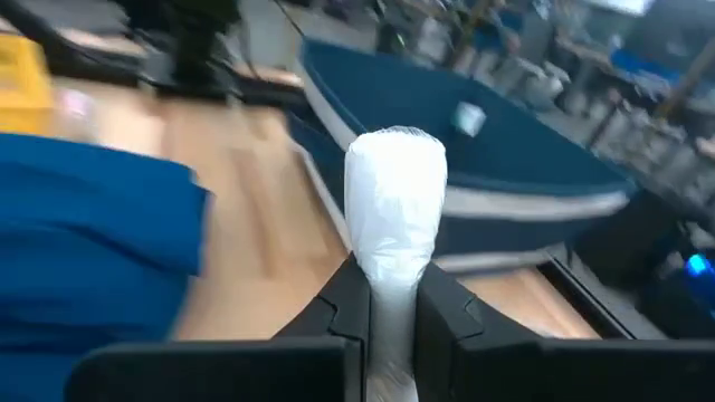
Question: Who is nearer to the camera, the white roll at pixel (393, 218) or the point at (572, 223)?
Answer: The white roll at pixel (393, 218).

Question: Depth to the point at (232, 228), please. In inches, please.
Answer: About 12.6 inches.

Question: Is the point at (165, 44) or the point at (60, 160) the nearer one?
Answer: The point at (60, 160).

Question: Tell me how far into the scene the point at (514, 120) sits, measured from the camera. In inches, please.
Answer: About 18.6 inches.

